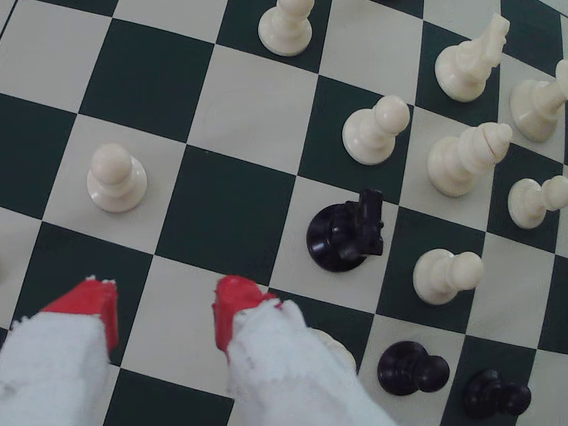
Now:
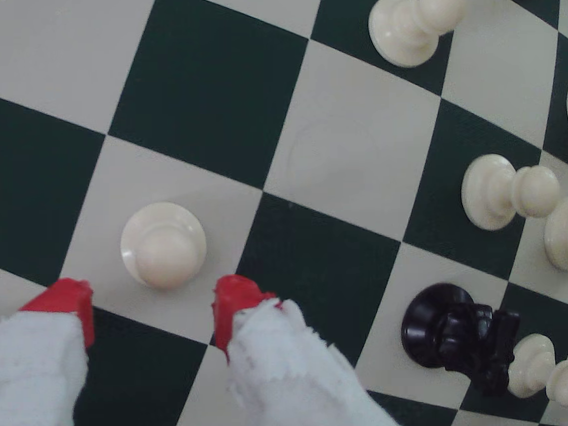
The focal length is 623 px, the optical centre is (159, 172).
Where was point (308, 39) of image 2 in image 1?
[214, 44]
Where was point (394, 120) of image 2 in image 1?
[281, 92]
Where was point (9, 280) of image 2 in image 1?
[9, 215]
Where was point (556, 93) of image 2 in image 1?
[423, 64]
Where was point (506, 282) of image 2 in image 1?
[397, 206]
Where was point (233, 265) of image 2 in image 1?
[168, 195]
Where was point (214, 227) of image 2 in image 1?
[153, 170]
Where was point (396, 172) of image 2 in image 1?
[287, 127]
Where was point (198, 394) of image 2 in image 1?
[150, 297]
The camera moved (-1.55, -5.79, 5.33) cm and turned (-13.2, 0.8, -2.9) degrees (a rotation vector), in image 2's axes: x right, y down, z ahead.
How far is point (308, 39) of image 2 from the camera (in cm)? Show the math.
Same point in image 1: (214, 44)
Lens distortion: too large to triangulate
Estimated depth ~ 13.8 cm
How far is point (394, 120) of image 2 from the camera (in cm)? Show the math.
Same point in image 1: (281, 92)
Lens distortion: too large to triangulate
Estimated depth ~ 13.8 cm
